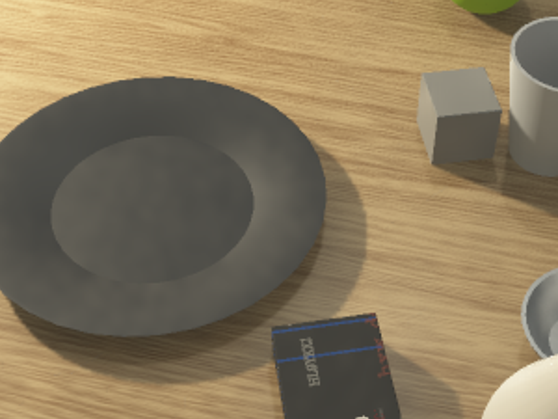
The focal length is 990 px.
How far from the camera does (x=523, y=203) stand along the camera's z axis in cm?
72.7

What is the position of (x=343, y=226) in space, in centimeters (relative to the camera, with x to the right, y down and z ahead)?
(4.6, 1.2, 71.7)

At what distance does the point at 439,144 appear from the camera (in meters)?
0.740

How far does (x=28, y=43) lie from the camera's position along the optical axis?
860 mm

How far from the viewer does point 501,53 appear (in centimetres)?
84.3

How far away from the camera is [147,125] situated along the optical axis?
0.782 m

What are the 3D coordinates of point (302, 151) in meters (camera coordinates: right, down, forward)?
(0.018, -0.043, 0.747)

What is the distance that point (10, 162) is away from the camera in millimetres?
748

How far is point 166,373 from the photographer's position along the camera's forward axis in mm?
638

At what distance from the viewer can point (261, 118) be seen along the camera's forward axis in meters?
0.774

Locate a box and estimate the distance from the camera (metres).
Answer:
(337, 391), 0.591 metres
